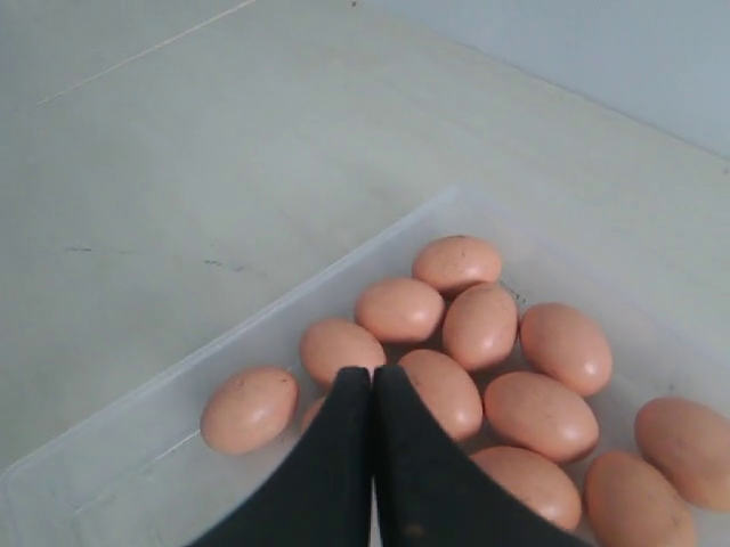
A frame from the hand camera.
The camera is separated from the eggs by 29 cm.
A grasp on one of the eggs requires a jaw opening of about 4 cm.
